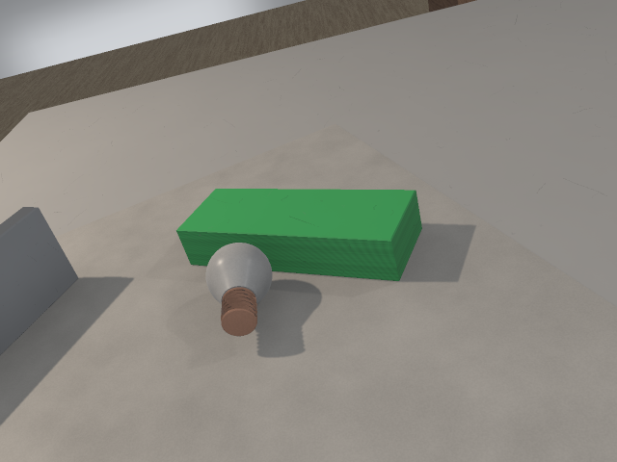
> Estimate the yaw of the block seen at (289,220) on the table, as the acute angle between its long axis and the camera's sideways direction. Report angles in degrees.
23 deg
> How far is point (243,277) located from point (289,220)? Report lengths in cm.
4.8 cm
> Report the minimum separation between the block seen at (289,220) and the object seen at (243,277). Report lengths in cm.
0.7 cm
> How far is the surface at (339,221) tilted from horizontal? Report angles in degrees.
0 deg
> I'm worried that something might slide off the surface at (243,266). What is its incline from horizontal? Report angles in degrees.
38 deg
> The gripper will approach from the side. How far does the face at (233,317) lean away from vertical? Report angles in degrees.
1 deg
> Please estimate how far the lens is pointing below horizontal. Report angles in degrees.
32 deg
